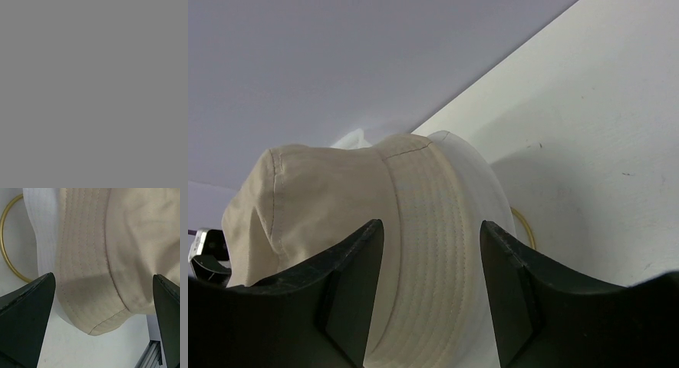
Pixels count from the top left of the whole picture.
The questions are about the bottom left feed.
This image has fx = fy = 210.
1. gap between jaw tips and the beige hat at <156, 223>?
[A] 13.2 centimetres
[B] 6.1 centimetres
[B]
